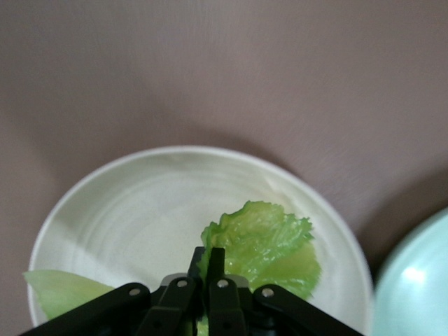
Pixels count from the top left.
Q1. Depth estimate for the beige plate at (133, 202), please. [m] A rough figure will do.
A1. 0.18 metres.

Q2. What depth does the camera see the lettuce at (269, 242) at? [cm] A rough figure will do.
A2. The depth is 16 centimetres.

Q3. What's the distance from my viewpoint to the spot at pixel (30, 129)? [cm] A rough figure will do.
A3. Roughly 19 centimetres from the viewpoint.

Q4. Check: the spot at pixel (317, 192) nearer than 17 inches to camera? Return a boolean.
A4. true

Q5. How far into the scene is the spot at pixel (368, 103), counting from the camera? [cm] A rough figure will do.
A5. The spot at pixel (368, 103) sits about 17 centimetres away.

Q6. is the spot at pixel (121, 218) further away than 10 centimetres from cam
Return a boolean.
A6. true

